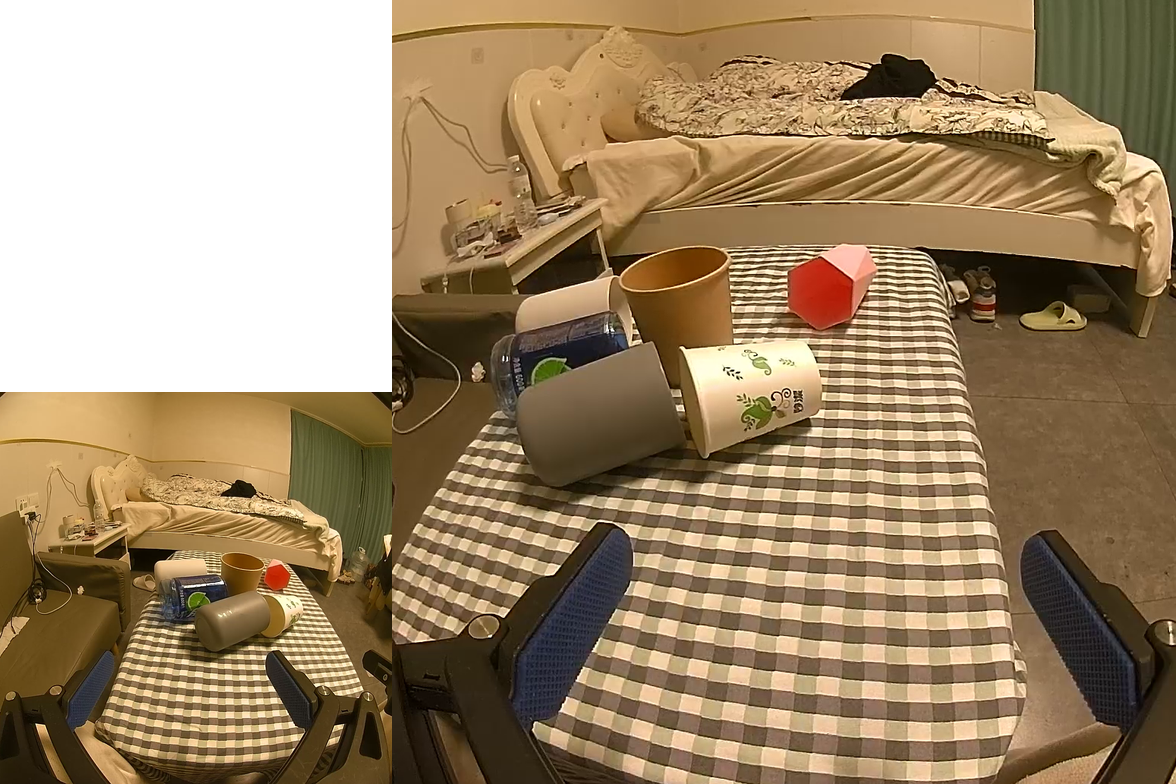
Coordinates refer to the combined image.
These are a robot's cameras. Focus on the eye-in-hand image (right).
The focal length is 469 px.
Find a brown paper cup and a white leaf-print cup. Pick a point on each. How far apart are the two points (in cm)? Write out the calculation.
Brown paper cup: pixel (678, 302), depth ~ 31.4 cm
White leaf-print cup: pixel (754, 393), depth ~ 27.5 cm
Offset across the image ~ 8.9 cm
Depth offset = 31.4 - 27.5 = 3.9 cm
Total distance = sqrt(offset across the image**2 + depth offset**2) = sqrt(8.9**2 + 3.9**2) = 9.7 cm
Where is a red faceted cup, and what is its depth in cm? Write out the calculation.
Location: (830, 283)
Edges: (817, 256), (849, 320)
Size in pixels = sqrt((849 - 817)**2 + (320 - 256)**2) = 72 px
Actual size ~ 6.2 cm
Distance = focal length * actual size / size in pixels = 469 * 6.2 / 72 = 40.4 cm
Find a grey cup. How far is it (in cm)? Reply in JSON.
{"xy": [598, 416], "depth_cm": 25.4}
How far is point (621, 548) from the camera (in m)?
0.099
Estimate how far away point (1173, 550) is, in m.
0.734
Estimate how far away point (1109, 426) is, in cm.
103.9
